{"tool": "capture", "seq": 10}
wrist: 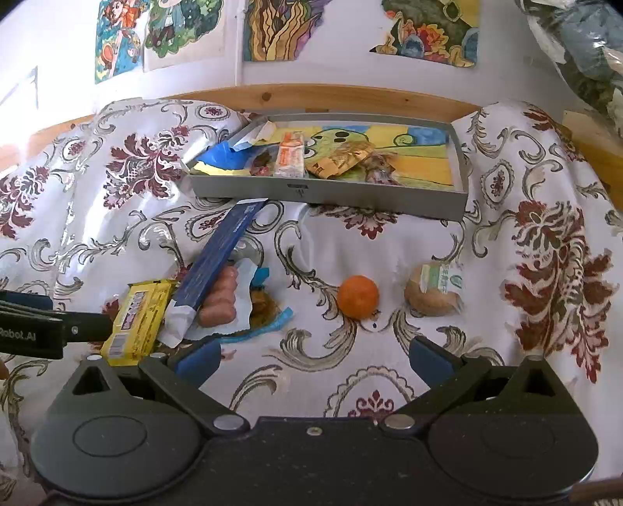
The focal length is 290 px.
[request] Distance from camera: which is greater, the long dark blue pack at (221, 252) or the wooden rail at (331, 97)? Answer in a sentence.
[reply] Of the two, the long dark blue pack at (221, 252) and the wooden rail at (331, 97), the farther is the wooden rail.
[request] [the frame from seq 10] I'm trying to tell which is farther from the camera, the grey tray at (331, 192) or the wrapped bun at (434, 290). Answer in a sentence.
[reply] Comparing the wrapped bun at (434, 290) and the grey tray at (331, 192), the more distant object is the grey tray.
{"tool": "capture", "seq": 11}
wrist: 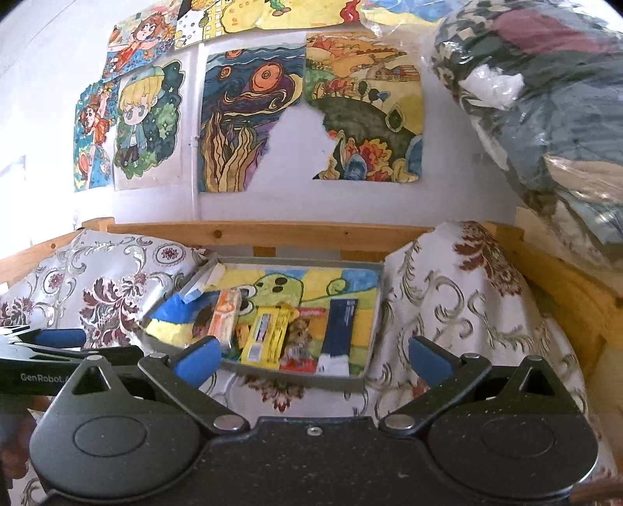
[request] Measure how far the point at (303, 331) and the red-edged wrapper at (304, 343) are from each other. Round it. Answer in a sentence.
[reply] The actual distance between the point at (303, 331) and the red-edged wrapper at (304, 343) is close to 0.02 m.
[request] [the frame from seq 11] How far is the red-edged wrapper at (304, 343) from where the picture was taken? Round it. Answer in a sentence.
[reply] The z-distance from the camera to the red-edged wrapper at (304, 343) is 0.38 m.
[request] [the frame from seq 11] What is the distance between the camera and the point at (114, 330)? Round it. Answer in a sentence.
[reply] The camera sees the point at (114, 330) at a depth of 0.41 m.
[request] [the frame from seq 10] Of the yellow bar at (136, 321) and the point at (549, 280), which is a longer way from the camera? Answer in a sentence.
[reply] Depth comparison of the yellow bar at (136, 321) and the point at (549, 280): the farther is the yellow bar at (136, 321).
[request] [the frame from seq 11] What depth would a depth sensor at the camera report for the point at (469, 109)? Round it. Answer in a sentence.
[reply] Along the camera's viewing axis, the point at (469, 109) is 0.39 m out.
